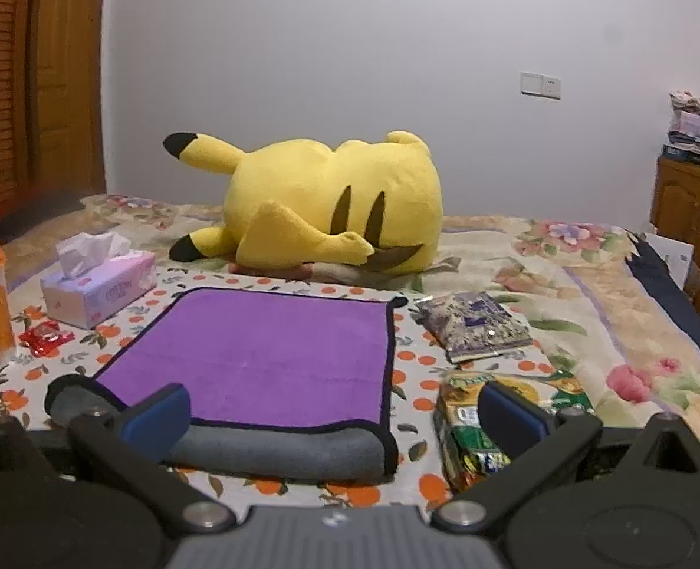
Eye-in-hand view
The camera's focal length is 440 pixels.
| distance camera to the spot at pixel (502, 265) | 815 mm |
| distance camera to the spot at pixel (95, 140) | 1784 mm |
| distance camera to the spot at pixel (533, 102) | 1562 mm |
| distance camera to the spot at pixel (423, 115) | 1658 mm |
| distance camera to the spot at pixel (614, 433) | 83 mm |
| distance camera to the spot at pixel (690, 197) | 1282 mm |
